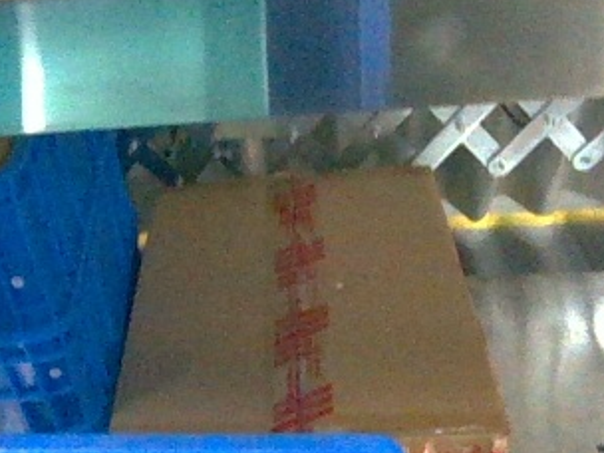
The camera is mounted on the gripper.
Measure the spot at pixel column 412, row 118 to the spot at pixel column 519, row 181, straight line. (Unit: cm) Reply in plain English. About 19.1 centimeters, straight-line.
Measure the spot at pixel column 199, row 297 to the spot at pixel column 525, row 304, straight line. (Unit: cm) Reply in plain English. About 47.1 centimeters, straight-line.
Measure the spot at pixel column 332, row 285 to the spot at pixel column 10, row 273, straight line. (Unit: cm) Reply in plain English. About 39.2 centimeters, straight-line.
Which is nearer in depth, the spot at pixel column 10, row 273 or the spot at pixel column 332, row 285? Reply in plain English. The spot at pixel column 10, row 273, I think.
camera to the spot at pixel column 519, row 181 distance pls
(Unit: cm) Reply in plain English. It's about 118.0 centimeters away.
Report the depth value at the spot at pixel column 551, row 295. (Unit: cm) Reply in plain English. 113.7 centimeters, roughly.
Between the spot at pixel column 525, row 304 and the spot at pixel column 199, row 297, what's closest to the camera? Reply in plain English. the spot at pixel column 199, row 297
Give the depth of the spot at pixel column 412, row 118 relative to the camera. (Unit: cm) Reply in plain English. It's about 111.4 centimeters away.
